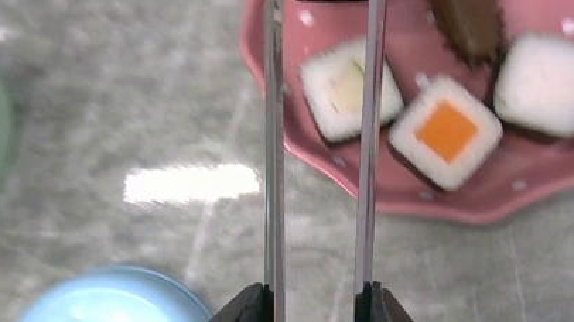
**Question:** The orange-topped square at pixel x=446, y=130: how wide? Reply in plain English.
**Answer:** It's about 2.1 cm across.

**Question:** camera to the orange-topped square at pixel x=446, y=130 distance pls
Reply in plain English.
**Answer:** Around 24.8 cm.

